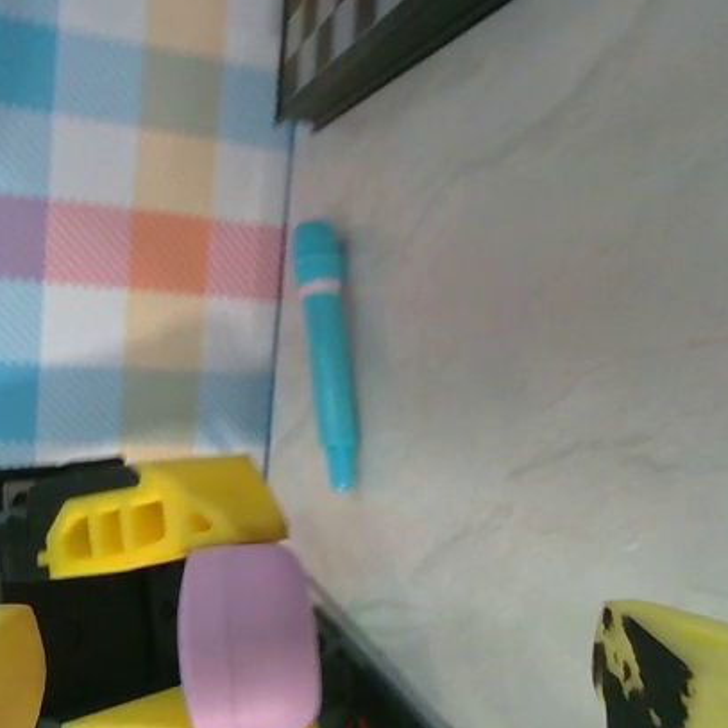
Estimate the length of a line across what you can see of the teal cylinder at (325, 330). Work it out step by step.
Real span: about 23.4 cm
Edge pixels: (316, 220), (339, 491)
Span in pixels = sqrt((339 - 316)^2 + (491 - 220)^2) = 272 px
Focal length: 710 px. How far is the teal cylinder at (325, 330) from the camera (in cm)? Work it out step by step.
Distance from the camera = focal length * real span / span in pixels = 710 * 23.4 / 272 = 61.1 cm
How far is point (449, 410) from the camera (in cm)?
45.8
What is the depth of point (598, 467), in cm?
33.6
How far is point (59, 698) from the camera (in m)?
0.195
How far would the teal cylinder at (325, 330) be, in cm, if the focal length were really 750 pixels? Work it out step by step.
Distance from the camera = focal length * real span / span in pixels = 750 * 23.4 / 272 = 64.5 cm
